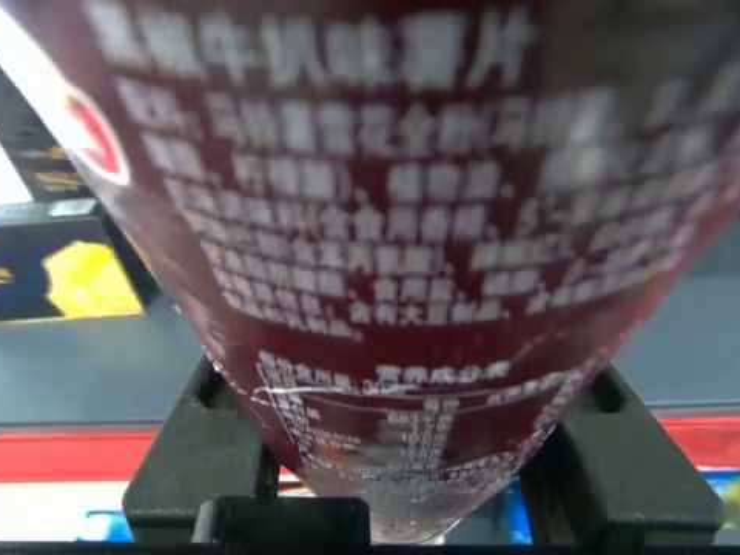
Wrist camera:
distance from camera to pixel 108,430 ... 34.9 centimeters
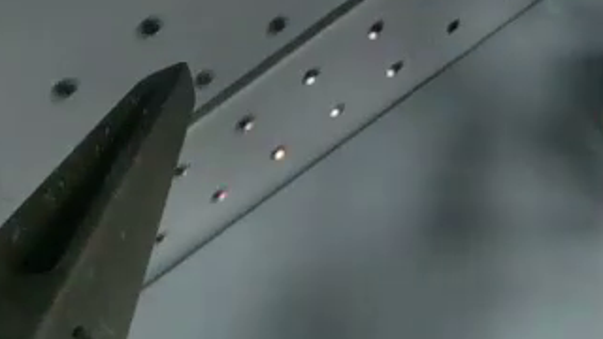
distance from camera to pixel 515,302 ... 18.1 centimeters
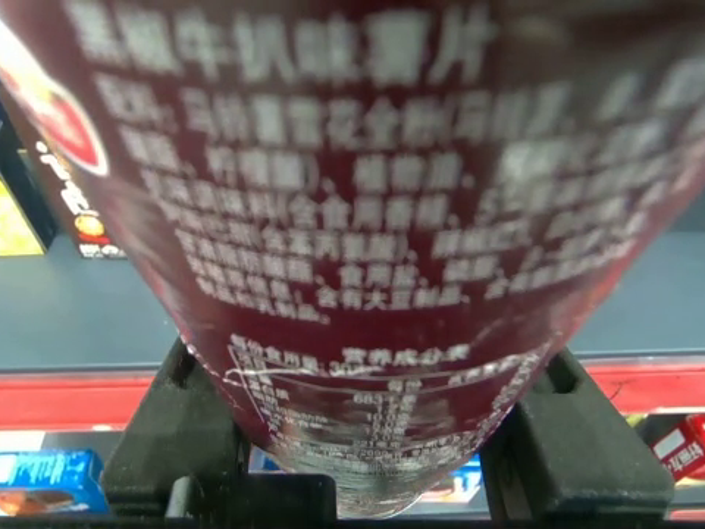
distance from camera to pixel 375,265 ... 3.7 centimeters
